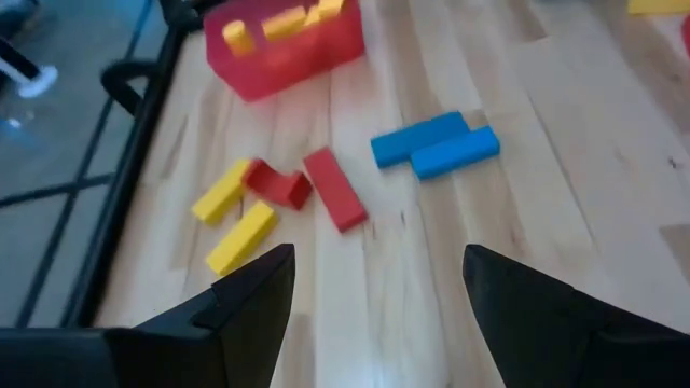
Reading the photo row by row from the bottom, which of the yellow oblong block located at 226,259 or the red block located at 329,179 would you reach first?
The yellow oblong block
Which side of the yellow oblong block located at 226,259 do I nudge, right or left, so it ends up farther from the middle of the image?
Right
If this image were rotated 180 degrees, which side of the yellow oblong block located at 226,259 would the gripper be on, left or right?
Left
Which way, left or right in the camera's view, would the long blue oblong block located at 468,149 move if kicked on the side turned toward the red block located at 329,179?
Right
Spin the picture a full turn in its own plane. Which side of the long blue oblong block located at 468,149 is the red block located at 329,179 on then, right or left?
Left
